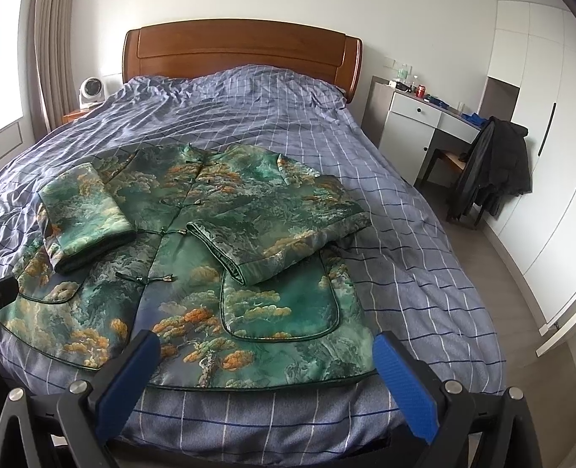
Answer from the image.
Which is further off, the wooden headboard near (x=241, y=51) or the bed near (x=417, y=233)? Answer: The wooden headboard.
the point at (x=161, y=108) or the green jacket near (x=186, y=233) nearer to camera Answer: The green jacket near (x=186, y=233).
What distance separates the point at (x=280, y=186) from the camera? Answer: 492 mm.
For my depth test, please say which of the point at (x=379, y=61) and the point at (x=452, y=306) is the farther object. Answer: The point at (x=379, y=61).
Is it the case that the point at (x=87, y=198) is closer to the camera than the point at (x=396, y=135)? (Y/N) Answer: Y.
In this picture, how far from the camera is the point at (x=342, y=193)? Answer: 471 mm.
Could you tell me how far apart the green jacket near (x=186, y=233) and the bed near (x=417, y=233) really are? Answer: 457 mm.
